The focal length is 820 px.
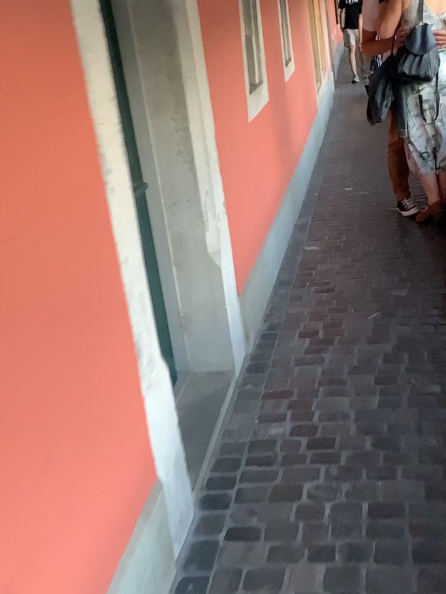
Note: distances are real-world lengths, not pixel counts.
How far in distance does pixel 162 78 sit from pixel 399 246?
2022 millimetres

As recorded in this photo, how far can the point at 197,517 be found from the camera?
2340mm

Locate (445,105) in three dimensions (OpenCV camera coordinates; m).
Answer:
(1.29, -1.12, 4.63)

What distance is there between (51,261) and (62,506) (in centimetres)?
45

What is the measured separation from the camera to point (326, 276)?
13.5 feet

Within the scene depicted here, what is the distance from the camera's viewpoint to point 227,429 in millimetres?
2779

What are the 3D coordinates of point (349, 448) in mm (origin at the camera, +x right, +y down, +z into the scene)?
(396, 473, 2566)

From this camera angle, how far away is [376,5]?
4.57m

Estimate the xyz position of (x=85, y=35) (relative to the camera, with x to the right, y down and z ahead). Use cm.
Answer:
(-30, -57, 177)

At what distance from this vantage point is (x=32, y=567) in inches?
55.3

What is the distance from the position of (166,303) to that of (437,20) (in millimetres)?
2696

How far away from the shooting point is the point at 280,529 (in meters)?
2.24

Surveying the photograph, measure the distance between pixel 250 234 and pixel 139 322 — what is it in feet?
5.98

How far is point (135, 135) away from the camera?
2.78 metres

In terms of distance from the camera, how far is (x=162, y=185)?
116 inches

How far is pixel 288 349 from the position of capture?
3358mm
